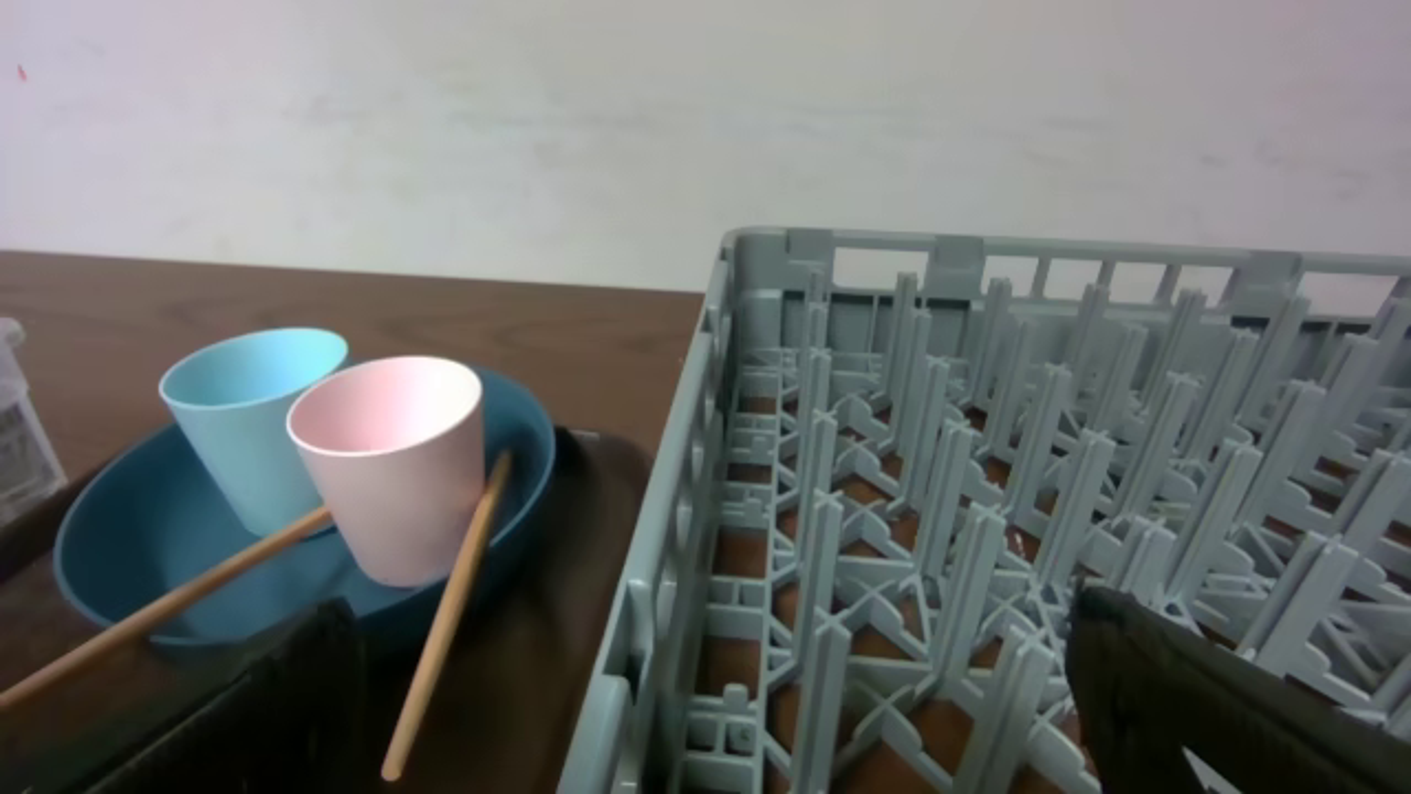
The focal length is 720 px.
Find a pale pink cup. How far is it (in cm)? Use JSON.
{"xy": [389, 420], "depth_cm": 32.9}
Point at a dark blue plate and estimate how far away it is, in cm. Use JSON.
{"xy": [148, 530], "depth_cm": 32.1}
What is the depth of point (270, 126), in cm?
60.6
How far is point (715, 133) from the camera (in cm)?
55.9
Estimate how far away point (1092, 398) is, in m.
0.44
